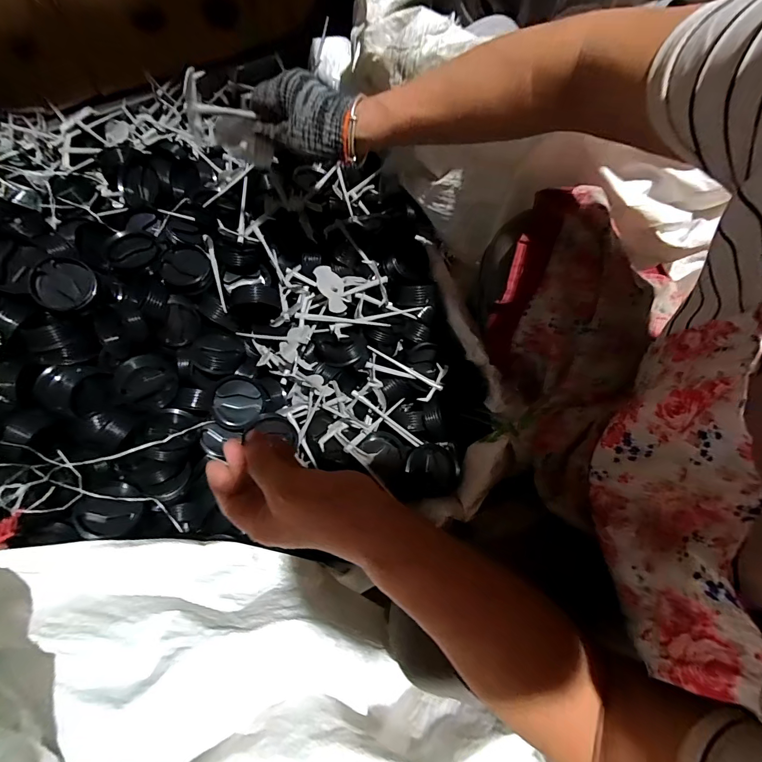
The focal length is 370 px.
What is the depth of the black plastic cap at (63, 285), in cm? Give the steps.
Edges: (28, 285), (98, 285)
Real size ≈ 8.5 cm
Size in pixels = 98 - 28 = 70 px
Distance from the camera = focal length * real size / size in pixels = 370 * 8.5 / 70 = 44.9 cm
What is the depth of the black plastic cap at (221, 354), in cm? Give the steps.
Edges: (189, 354), (246, 354)
Real size ≈ 7.8 cm
Size in pixels = 246 - 189 = 57 px
Distance from the camera = focal length * real size / size in pixels = 370 * 7.8 / 57 = 50.6 cm
